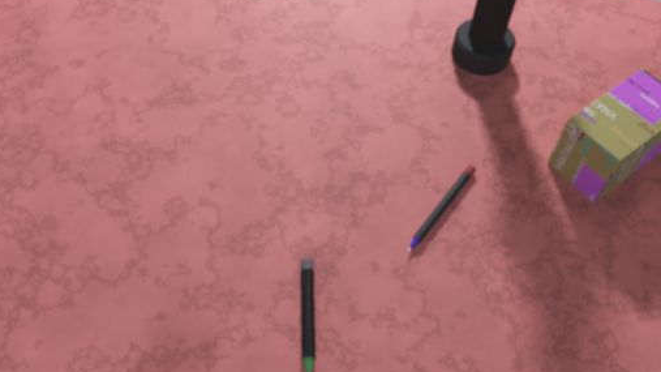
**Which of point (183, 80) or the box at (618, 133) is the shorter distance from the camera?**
The box at (618, 133)

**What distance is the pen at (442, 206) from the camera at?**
About 77.4 centimetres

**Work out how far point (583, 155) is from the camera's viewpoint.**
About 76.9 centimetres

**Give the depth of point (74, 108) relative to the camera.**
About 84.6 centimetres

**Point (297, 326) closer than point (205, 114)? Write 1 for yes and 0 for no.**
1

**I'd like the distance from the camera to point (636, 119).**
About 76.1 centimetres

